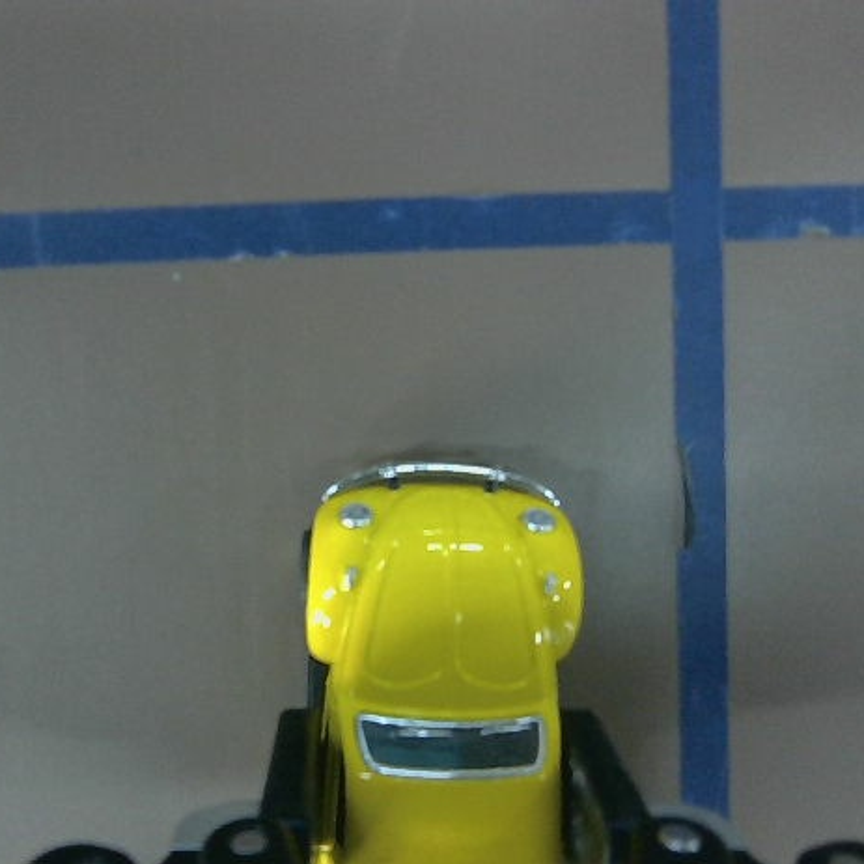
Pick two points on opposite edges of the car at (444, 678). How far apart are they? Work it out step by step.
Real size ≈ 3.5 cm
Edges: (325, 678), (557, 678)
Size in pixels = 557 − 325 = 232 px
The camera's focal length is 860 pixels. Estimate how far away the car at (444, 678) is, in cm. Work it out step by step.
Depth = focal length × real size / size in pixels = 860 × 3.5 / 232 = 13.0 cm
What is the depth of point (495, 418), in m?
0.164
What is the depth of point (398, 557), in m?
0.133
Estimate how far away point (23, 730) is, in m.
0.164
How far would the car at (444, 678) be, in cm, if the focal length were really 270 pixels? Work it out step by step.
Depth = focal length × real size / size in pixels = 270 × 3.5 / 232 = 4.1 cm
